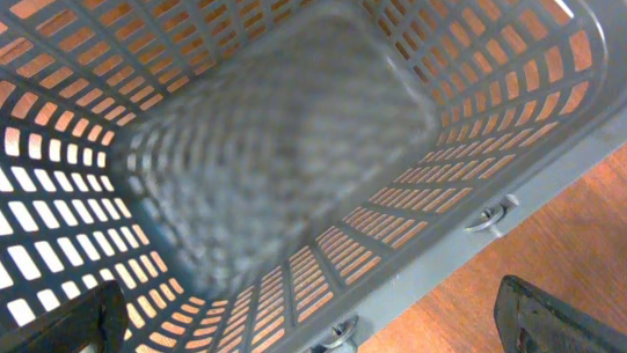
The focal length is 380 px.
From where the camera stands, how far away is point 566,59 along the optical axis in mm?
262

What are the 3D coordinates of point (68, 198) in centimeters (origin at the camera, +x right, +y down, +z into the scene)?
(-22.1, 2.0, 33.8)

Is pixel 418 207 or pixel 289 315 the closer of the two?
pixel 289 315

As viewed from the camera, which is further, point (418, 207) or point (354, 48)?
point (354, 48)

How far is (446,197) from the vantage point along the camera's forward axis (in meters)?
0.257

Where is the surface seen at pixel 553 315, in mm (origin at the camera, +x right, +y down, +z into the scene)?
(48, 28, 75)

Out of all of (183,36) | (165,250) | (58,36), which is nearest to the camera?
(58,36)

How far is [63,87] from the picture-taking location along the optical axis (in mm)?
316

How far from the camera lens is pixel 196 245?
1.431 ft

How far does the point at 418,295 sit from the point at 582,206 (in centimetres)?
41.7

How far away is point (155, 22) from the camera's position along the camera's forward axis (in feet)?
1.068

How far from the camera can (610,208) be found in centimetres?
48.8

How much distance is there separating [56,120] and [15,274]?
0.505 ft

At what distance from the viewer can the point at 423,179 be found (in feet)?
1.143

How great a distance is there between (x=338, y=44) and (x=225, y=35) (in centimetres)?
14.1

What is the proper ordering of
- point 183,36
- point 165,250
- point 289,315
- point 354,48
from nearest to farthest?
point 289,315, point 183,36, point 165,250, point 354,48

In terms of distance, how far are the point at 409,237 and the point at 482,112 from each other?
20.7cm

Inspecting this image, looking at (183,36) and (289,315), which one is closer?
(289,315)

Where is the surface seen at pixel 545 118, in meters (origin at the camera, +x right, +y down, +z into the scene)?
(0.165, -0.041, 0.264)

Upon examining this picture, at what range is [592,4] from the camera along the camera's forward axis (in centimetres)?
22.9

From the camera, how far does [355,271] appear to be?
237 mm

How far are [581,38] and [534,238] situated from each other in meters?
0.297

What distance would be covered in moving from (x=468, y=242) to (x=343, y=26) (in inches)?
13.88
